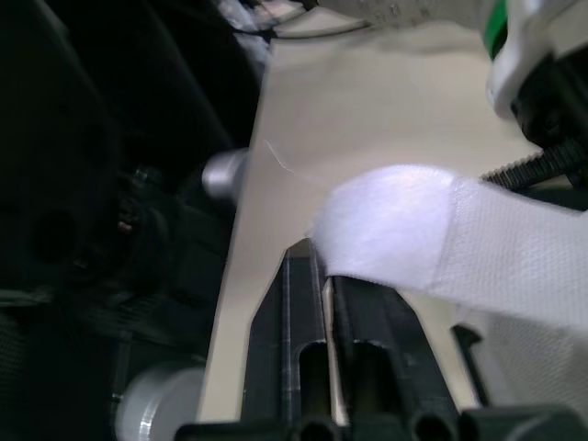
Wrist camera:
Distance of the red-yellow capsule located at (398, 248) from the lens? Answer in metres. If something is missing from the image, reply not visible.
not visible
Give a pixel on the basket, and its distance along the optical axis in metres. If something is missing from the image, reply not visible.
not visible
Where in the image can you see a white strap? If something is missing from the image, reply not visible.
(440, 238)
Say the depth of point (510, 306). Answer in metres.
Maybe 0.067m.
